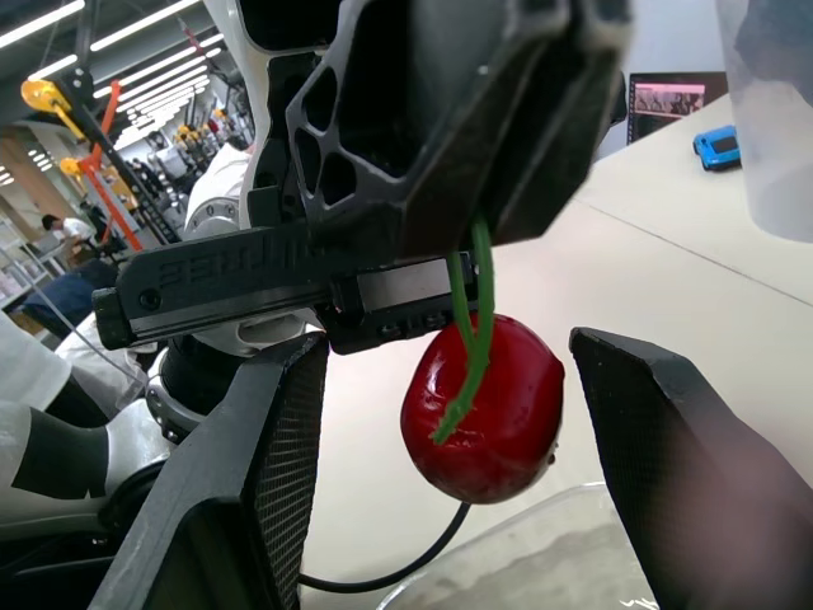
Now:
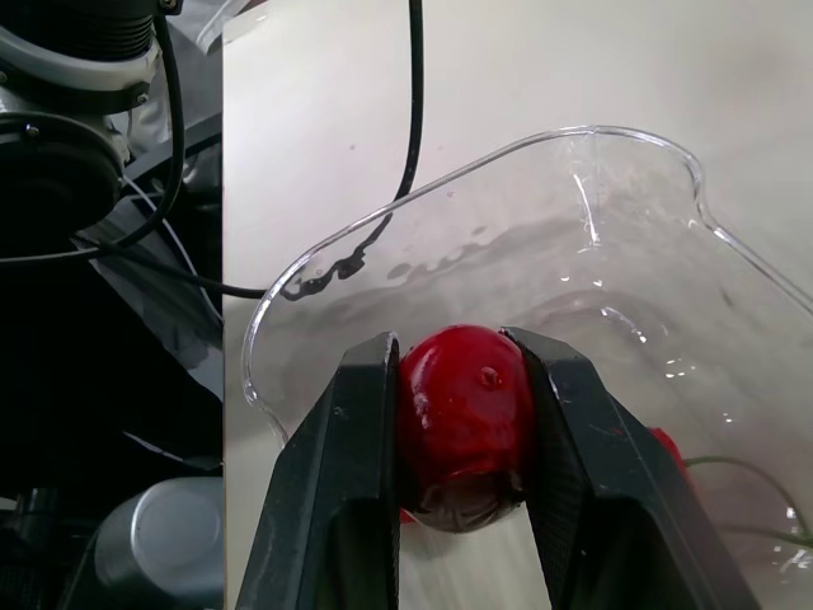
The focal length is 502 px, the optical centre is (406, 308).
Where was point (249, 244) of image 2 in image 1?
[327, 526]
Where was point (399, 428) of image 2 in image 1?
on the gripper
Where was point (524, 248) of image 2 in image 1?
[579, 556]
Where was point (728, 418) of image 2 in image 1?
out of view
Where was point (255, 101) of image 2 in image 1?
[335, 380]
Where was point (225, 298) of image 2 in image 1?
[303, 583]
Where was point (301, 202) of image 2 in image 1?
[375, 487]
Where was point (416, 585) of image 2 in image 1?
out of view
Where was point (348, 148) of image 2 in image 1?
hidden
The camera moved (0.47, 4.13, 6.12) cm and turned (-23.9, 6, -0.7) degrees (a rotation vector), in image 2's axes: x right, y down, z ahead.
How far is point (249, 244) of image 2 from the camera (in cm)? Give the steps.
In image 1: (327, 526)
Lens distortion: small
Without the rotation = (327, 526) rotated by (23.9, -6, 0.7) degrees = (279, 305)
Disparity in y = 305 − 244 = 61 px
Pixels from centre = 305 − 308 = -3 px
Depth = (focal length × move down − pixels from centre × move ahead) ÷ disparity = (502 × 4.13 − (-3) × 6.12) ÷ 61 = (2073.26 − (-18.36)) ÷ 61 = 2091.62 ÷ 61 = 34.3 cm
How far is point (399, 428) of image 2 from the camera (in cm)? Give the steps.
In image 1: it moves with the camera, so can't triangulate
Estimated depth ≈ 7.3 cm
